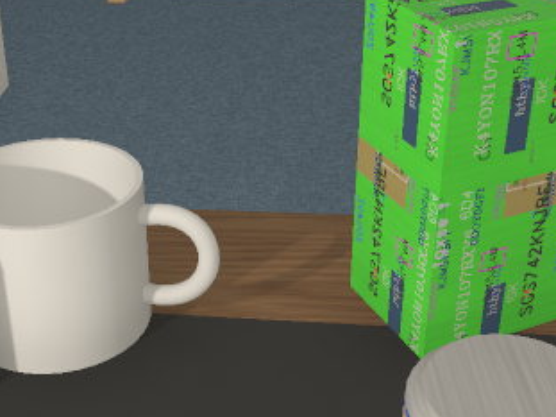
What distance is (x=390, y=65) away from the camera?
0.430 metres

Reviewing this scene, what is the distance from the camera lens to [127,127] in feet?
7.172

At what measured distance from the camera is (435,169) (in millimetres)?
415

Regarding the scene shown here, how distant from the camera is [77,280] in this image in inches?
16.97

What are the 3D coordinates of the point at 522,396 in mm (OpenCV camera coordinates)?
(59, 45, 237)

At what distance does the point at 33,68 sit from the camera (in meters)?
2.492

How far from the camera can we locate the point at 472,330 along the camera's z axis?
0.466 m

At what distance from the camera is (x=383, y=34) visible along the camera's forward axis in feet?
1.412

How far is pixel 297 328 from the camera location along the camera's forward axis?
0.483 m

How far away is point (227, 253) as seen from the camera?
54.4 centimetres

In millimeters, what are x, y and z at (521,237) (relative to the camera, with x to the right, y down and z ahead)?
(113, 13, 451)
